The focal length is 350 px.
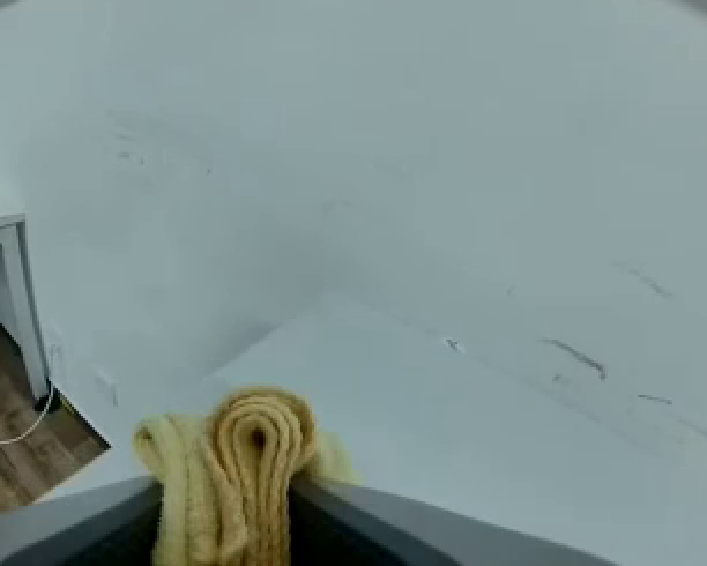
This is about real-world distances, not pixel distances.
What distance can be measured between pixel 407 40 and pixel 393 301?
27.0 centimetres

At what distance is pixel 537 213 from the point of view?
0.33m

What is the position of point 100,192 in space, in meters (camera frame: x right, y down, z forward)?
(-0.464, -0.185, 0.534)

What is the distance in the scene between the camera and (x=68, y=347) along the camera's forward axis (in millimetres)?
781

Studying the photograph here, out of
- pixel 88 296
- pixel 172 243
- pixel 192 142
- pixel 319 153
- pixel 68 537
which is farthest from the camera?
pixel 88 296

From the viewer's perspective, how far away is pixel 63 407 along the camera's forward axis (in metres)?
0.96

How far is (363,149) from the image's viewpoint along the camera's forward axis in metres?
0.37

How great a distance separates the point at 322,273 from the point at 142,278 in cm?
36.8

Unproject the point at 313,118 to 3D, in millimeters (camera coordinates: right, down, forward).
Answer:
(-37, -183, 375)

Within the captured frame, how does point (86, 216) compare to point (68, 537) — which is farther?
point (86, 216)

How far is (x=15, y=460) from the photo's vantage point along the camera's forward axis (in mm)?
715

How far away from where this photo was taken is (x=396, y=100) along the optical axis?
13.54 inches

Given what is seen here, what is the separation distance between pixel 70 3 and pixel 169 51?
335 mm

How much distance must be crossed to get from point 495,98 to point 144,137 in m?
0.48

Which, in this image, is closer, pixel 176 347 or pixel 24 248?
pixel 176 347

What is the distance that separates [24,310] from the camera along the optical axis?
0.78m

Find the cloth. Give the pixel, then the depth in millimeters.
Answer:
(232, 527), 68 millimeters

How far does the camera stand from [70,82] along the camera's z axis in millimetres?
479
